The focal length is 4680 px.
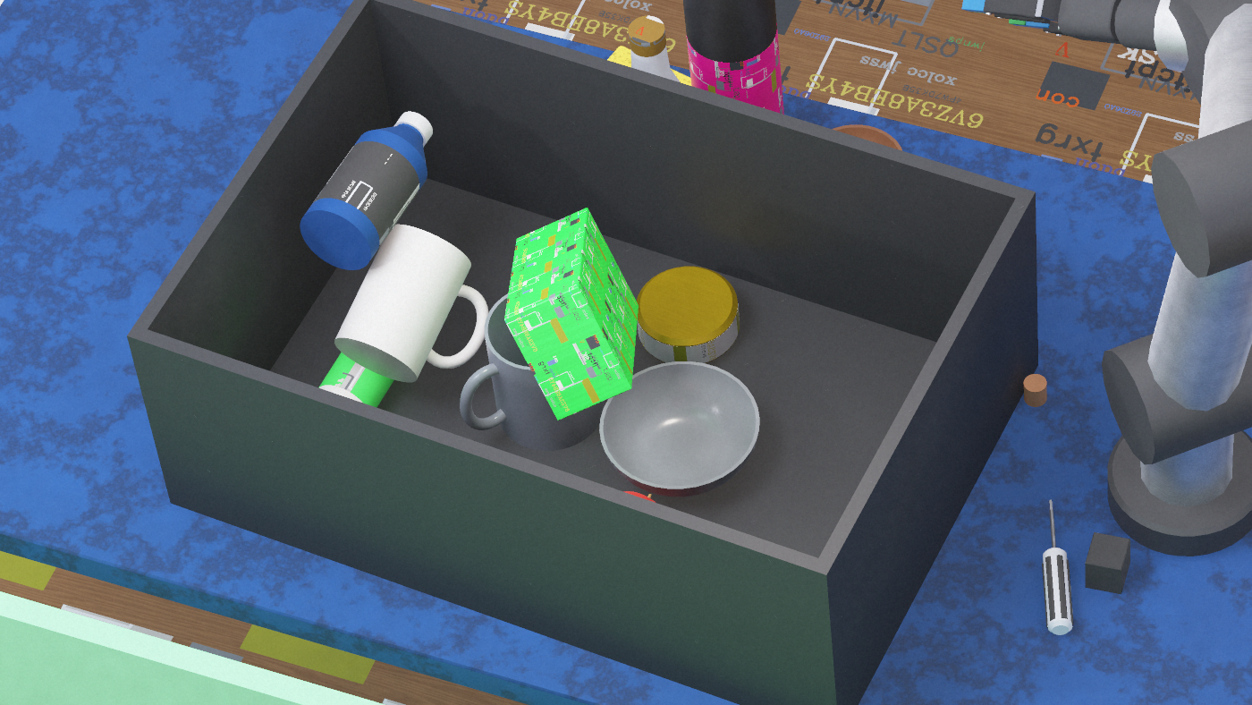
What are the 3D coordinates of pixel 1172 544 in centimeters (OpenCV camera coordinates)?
(43.3, 15.2, 370.6)

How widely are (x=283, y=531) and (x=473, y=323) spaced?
0.866ft

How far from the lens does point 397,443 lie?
360.0 cm

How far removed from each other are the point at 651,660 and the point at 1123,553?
1.250ft

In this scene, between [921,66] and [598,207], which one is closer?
[598,207]

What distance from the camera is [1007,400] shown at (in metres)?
3.794

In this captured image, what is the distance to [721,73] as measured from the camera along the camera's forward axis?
3896mm

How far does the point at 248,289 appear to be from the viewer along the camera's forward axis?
12.525ft

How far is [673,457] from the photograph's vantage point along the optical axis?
381.3 centimetres

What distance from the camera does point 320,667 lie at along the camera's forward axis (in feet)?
15.460

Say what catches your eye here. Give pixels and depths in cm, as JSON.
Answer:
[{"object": "box", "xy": [572, 314], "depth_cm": 358.7}, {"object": "screwdriver", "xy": [1056, 585], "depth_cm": 368.8}]

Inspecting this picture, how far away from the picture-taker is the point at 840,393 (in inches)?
151.40

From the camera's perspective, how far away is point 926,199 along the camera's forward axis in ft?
12.240

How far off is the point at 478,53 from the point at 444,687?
1.016 meters

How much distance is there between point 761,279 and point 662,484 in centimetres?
22.2

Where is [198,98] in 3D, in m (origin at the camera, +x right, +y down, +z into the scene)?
(-0.375, -0.222, 4.108)

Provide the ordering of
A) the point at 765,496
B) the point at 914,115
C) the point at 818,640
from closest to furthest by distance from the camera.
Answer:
the point at 818,640 < the point at 765,496 < the point at 914,115

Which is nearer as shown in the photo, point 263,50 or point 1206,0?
point 1206,0
